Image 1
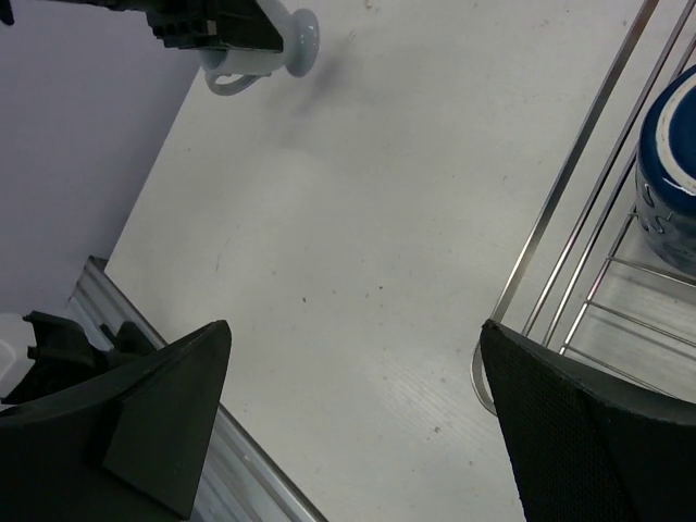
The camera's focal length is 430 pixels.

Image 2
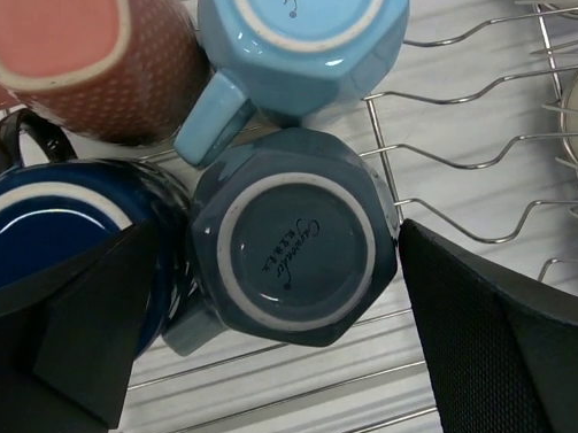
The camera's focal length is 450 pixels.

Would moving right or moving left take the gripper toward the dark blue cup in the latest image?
left
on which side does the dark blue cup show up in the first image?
right
